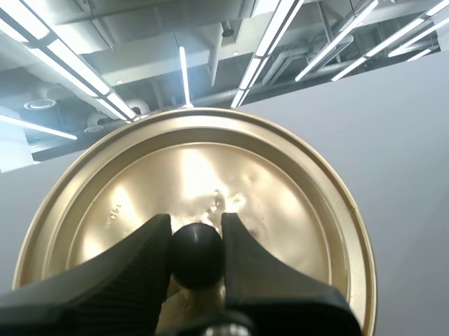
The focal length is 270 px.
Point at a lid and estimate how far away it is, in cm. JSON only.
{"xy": [193, 164], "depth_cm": 15.9}
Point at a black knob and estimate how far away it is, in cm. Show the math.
Pixel: (195, 248)
Edges: (196, 223), (196, 290)
Span in pixels = 290 − 223 = 67 px
Actual span ≈ 2.7 cm
Distance from the camera = focal length × actual span / span in pixels = 270 × 2.7 / 67 = 10.9 cm
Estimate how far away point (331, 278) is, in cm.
14.0
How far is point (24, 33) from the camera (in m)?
1.799
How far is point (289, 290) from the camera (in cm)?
5.6
